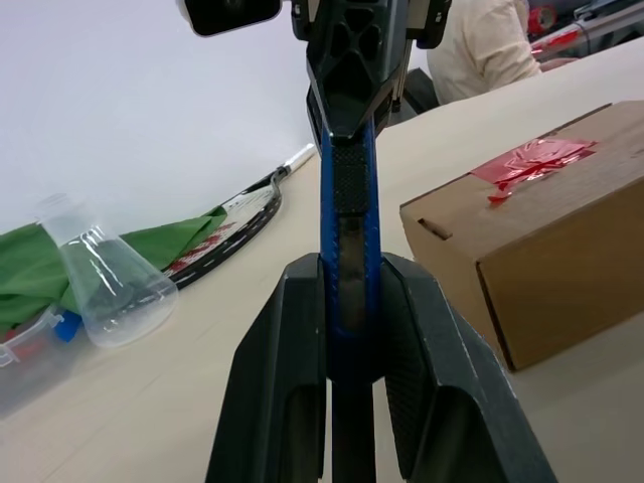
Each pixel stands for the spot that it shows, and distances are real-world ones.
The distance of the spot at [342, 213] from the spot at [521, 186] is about 0.13 m.
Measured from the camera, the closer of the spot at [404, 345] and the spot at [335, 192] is the spot at [404, 345].
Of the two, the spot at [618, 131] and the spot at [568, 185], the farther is the spot at [618, 131].
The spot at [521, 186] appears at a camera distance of 0.18 m.
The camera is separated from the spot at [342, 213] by 0.09 m.
